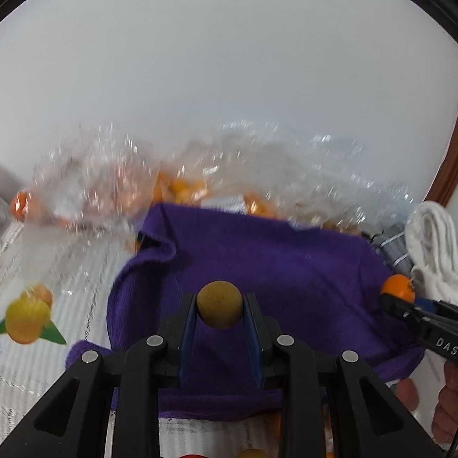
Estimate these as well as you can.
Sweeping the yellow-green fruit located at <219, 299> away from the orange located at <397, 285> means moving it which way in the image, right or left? Left.
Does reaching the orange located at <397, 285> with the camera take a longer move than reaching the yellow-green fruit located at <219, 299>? Yes.
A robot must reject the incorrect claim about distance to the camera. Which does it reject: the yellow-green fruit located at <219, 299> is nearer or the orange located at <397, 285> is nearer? The orange is nearer.
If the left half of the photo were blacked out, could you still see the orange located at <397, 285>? Yes.
